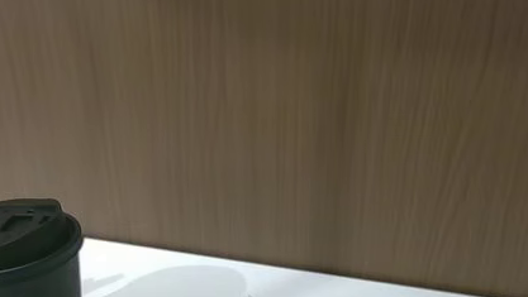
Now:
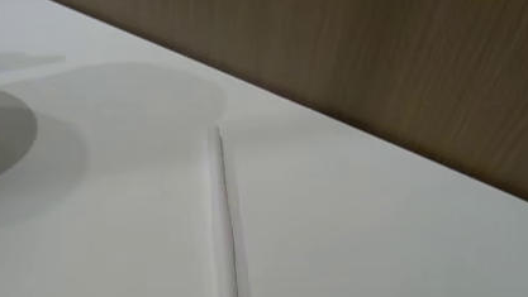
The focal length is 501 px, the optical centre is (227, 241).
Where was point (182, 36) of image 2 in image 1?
[195, 239]
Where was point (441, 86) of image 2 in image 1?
[381, 233]
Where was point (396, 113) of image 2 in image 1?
[358, 256]
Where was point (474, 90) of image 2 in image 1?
[402, 231]
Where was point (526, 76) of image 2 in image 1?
[429, 217]
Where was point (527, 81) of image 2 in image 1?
[431, 220]
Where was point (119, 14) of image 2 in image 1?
[142, 234]
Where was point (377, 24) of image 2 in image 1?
[331, 206]
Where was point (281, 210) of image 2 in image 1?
out of view
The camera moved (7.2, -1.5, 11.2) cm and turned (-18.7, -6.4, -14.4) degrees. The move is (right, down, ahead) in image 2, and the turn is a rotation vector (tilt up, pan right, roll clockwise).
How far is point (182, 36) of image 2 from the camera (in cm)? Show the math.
Same point in image 1: (195, 239)
Lens distortion: small
Without the rotation = (195, 239) rotated by (18.7, 6.4, 14.4) degrees = (274, 70)
Shift in x = 274 − 182 = 92 px
Pixels from centre = 274 − 227 = 47 px
Depth = (focal length × move right − pixels from centre × move ahead) ÷ shift = (501 × 7.2 − 47 × 11.2) ÷ 92 = (3607.2 − 526.4) ÷ 92 = 3080.8 ÷ 92 = 33.5 cm
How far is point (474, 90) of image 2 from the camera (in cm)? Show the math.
Same point in image 1: (402, 231)
Lens distortion: small
Without the rotation = (402, 231) rotated by (18.7, 6.4, 14.4) degrees = (496, 115)
Shift in y = 115 − 90 = 25 px
Pixels from centre = 115 − 241 = -126 px
Depth = (focal length × move down − pixels from centre × move ahead) ÷ shift = (501 × (-1.5) − (-126) × 11.2) ÷ 25 = (-751.5 − (-1411.2)) ÷ 25 = 659.7 ÷ 25 = 26.4 cm
